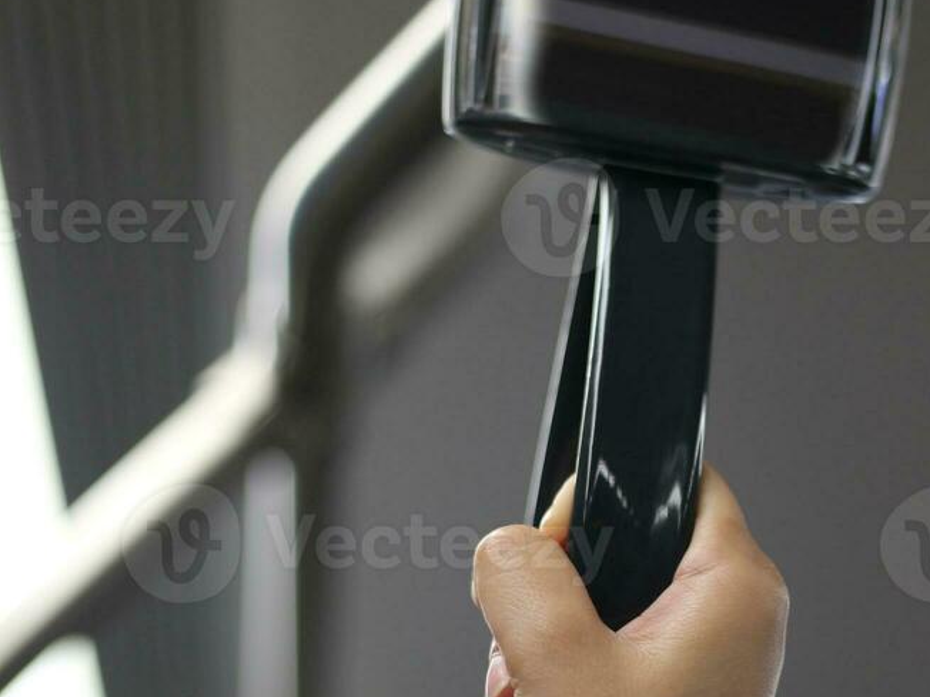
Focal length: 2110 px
Q1. What's the distance to the glossy handle grip from the camera position?
A1. approximately 0.677 metres

